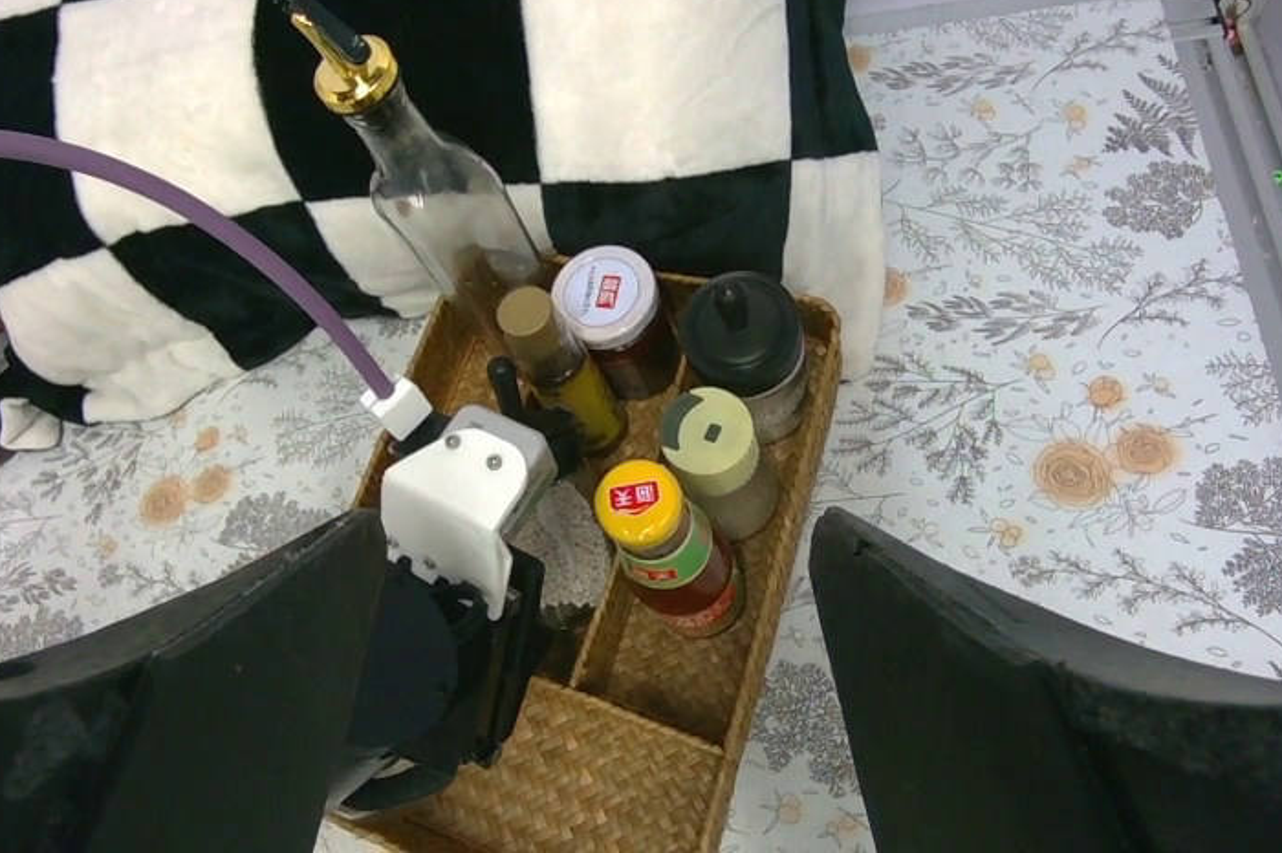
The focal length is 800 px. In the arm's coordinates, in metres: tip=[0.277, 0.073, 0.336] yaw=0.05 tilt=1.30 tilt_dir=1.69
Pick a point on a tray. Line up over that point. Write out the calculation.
Tray: pixel (608, 778)
Spot straight below the gripper: (738, 686)
Error right in the image: about -0.074 m
Error up in the image: about -0.047 m
Image right, in the arm's axes = (cos(yaw), sin(yaw)) = (cos(0.05), sin(0.05)) = (0.999, 0.050)
Image up, in the arm's axes = (-sin(yaw), cos(yaw)) = (-0.050, 0.999)
Move = error right * image right + error up * image up = -0.074 * (0.999, 0.050) + (-0.047) * (-0.050, 0.999) = (-0.072, -0.051) m
Goal = tip + move = (0.277, 0.073) + (-0.072, -0.051) = (0.205, 0.022) m
Length of the move = sqrt((-0.072)^2 + (-0.051)^2) = 0.088 m
Already lined up (within 0.02 m)? 0.088 >= 0.02, so no
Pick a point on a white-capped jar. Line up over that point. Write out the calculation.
White-capped jar: pixel (603, 286)
Spot straight below the gripper: (738, 686)
Error right in the image: about -0.052 m
Error up in the image: about 0.208 m
Image right, in the arm's axes = (cos(yaw), sin(yaw)) = (cos(0.05), sin(0.05)) = (0.999, 0.050)
Image up, in the arm's axes = (-sin(yaw), cos(yaw)) = (-0.050, 0.999)
Move = error right * image right + error up * image up = -0.052 * (0.999, 0.050) + 0.208 * (-0.050, 0.999) = (-0.062, 0.205) m
Goal = tip + move = (0.277, 0.073) + (-0.062, 0.205) = (0.215, 0.278) m
Length of the move = sqrt((-0.062)^2 + 0.205^2) = 0.214 m
Already lined up (within 0.02 m)? 0.214 >= 0.02, so no
